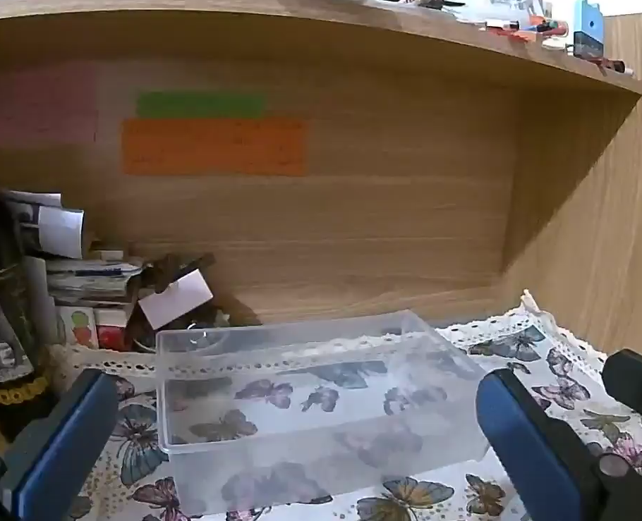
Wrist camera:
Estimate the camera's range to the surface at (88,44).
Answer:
Looks like 11.7 inches.
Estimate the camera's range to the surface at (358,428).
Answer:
Looks like 10.7 inches.
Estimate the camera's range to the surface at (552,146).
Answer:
Looks like 19.8 inches.
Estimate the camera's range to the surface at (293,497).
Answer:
Looks like 11.0 inches.
